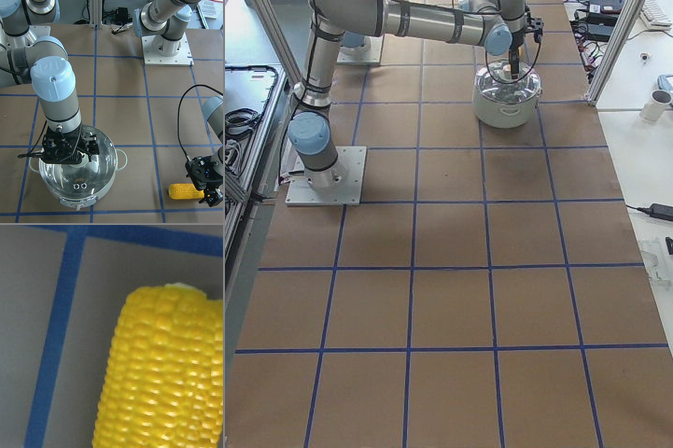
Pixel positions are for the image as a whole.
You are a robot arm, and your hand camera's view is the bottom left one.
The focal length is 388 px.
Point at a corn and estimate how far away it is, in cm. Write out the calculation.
Position in the image: (168, 413)
Edge pixels: (98, 408), (220, 434)
Size in pixels = sqrt((220 - 98)^2 + (434 - 408)^2) = 125 px
Real size ≈ 5.0 cm
Distance = focal length * real size / size in pixels = 388 * 5.0 / 125 = 15.5 cm
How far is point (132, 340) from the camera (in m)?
0.151
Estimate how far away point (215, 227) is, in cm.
18.6
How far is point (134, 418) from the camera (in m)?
0.146
